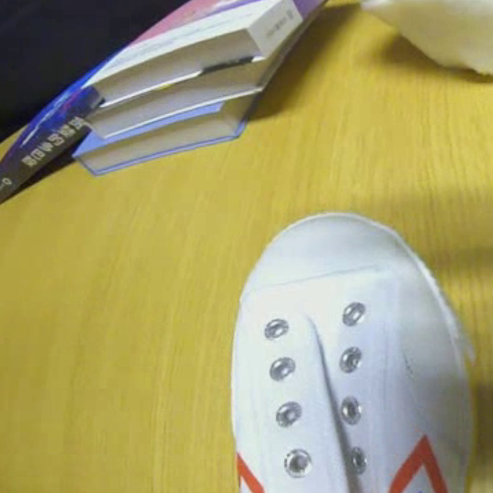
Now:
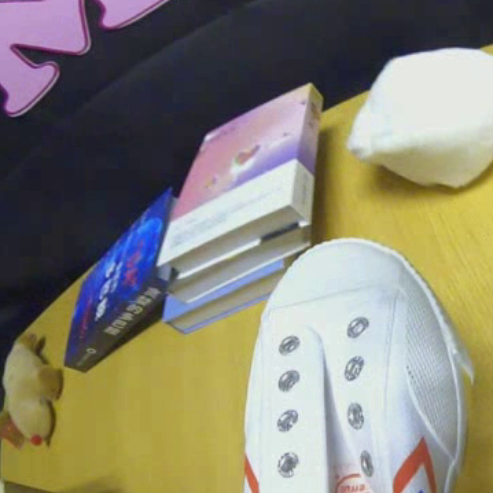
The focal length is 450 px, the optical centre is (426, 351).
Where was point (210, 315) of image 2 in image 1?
[126, 157]
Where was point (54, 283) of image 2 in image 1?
[20, 115]
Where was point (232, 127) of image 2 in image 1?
out of view
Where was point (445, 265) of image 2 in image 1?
[425, 155]
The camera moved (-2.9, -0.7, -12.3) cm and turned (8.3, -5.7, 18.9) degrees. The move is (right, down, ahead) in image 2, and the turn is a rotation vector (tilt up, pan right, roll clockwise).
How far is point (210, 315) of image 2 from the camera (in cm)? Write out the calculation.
Match in image 1: (126, 157)
Lens distortion: too large to triangulate
Depth ≈ 44.2 cm
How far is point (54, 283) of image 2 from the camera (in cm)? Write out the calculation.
Match in image 1: (20, 115)
Lens distortion: too large to triangulate
Depth ≈ 69.7 cm
